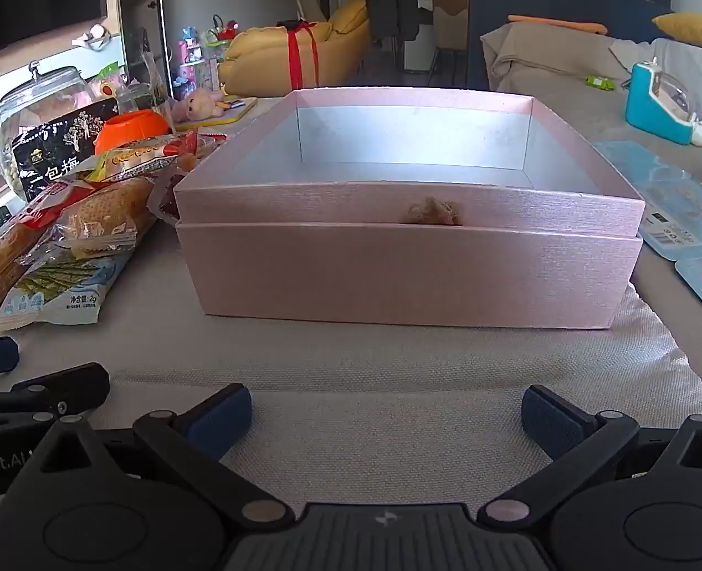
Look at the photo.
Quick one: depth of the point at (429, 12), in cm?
roughly 266.6cm
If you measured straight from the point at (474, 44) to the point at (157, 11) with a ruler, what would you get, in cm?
roughly 208.4cm
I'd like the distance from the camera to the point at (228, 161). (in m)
roughly 0.203m
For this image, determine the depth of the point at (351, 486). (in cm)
roughly 12.2cm
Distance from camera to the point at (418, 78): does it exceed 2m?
yes
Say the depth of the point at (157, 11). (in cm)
roughly 209.8cm
